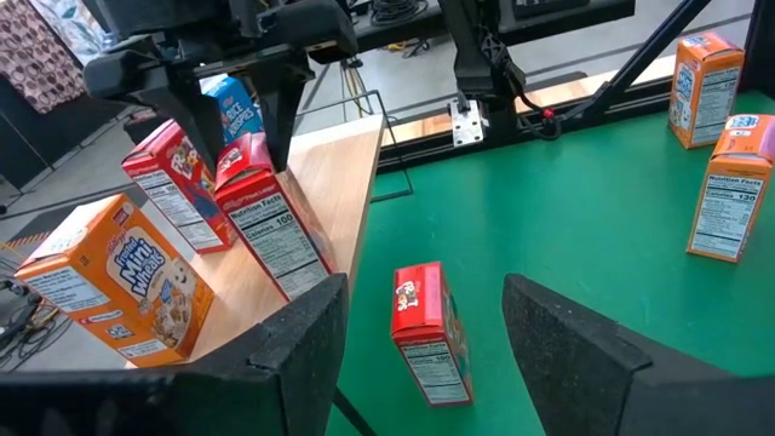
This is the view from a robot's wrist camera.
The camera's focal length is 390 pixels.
Input: Would the red box @ [165, 167] be left of centre in a horizontally flipped copy of this image?
Output: No
Input: Someone directly behind the camera, looking where it looks, wants to face the orange box @ [105, 268]. Should they turn left or right?
Output: Left
